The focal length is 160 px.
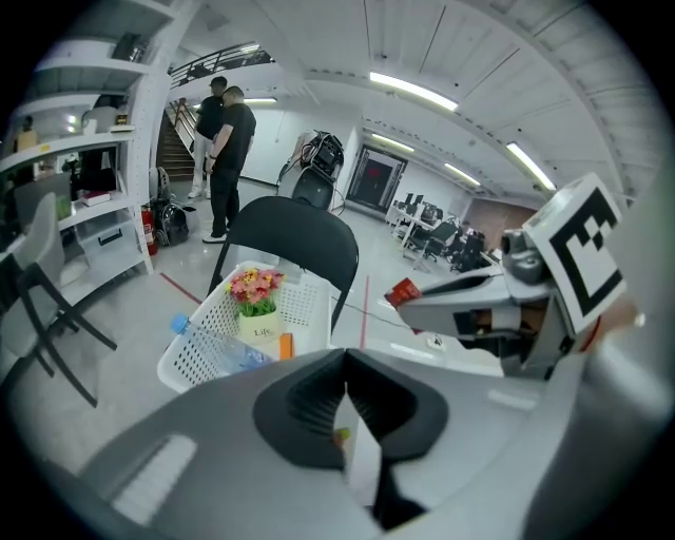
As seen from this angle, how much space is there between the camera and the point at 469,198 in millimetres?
4654

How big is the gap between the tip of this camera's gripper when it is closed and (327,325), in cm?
22.2

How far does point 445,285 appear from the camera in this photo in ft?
0.475

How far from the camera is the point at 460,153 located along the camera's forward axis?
3.010 meters

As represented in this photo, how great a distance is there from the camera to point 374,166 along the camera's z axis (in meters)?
5.079

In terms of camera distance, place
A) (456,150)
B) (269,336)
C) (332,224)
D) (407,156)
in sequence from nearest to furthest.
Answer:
1. (269,336)
2. (332,224)
3. (456,150)
4. (407,156)

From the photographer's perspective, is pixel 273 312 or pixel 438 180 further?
pixel 438 180

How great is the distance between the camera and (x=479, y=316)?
0.305 ft

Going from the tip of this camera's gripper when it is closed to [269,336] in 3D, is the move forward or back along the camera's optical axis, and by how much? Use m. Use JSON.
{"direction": "forward", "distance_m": 0.265}

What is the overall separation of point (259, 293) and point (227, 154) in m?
1.527

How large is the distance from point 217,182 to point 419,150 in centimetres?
546.3

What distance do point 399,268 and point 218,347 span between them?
2474mm

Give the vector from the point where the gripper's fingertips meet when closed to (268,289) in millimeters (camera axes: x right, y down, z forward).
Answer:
(-192, -5, 262)

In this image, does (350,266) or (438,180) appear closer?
(350,266)

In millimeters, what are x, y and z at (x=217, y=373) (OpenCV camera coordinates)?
(-305, 255, 288)

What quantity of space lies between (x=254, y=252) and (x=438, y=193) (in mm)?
5997

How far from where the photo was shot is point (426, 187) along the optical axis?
15.818 ft

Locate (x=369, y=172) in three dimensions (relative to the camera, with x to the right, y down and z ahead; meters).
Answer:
(0.983, -3.555, 5.210)

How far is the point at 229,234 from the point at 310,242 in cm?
28.2

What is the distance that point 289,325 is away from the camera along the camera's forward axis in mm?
505

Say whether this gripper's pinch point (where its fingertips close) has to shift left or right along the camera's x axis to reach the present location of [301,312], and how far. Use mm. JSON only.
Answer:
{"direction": "left", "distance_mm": 140}

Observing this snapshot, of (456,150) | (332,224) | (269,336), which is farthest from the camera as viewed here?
(456,150)

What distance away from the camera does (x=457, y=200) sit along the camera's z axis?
4.804 metres

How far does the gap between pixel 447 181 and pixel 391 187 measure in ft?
6.675

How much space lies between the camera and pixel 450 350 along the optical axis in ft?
3.922

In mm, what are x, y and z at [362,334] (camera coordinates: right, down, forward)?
(144, 475, 1108)

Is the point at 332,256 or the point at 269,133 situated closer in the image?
the point at 332,256
